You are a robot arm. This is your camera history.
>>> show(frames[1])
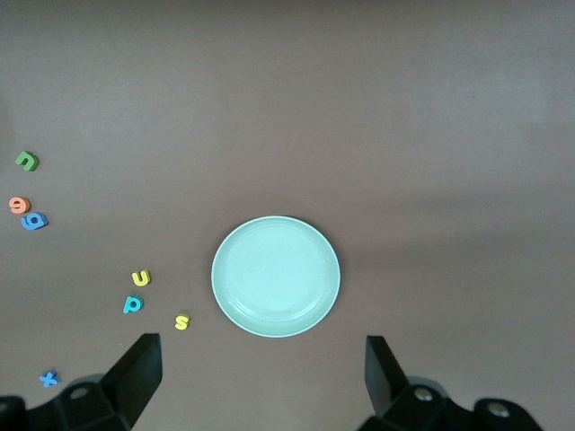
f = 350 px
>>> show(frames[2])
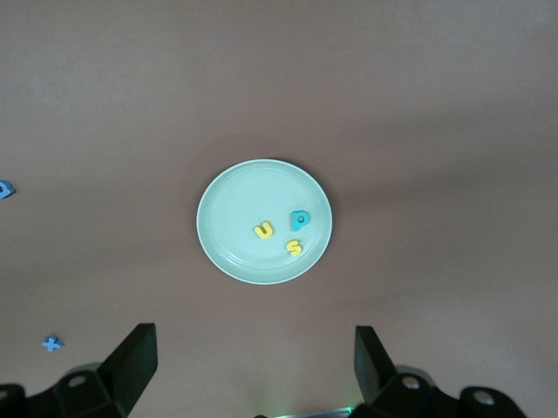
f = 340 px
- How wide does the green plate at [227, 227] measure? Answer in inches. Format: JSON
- {"result_in": 7.8}
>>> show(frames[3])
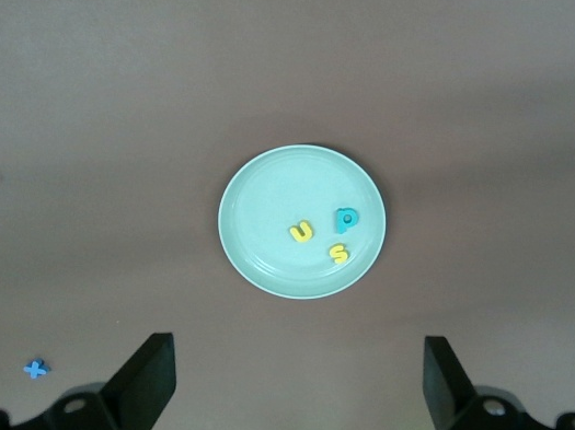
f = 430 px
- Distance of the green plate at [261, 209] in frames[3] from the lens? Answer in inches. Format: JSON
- {"result_in": 20.3}
